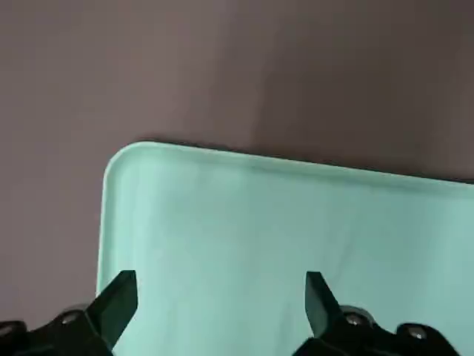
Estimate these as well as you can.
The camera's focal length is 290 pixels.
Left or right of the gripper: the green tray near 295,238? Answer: right
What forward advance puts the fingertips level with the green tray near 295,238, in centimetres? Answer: 7.7
